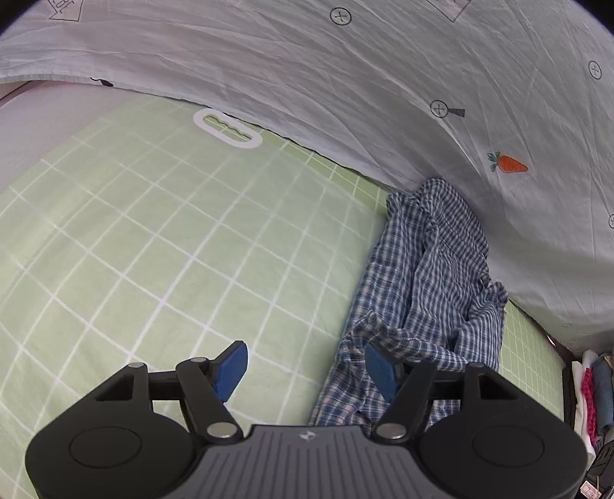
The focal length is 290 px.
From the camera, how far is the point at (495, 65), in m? Close to 0.242 meters.
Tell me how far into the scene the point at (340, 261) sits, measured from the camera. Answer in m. I'd estimate 0.298 meters.
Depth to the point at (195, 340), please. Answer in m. It's about 0.190 meters away.
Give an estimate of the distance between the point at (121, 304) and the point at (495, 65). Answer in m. I'd say 0.501 meters.
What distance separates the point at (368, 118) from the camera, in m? Roughly 0.361 meters.
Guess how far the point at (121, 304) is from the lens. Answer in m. I'd estimate 0.174 meters.
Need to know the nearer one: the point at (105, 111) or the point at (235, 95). The point at (105, 111), by the look of it.
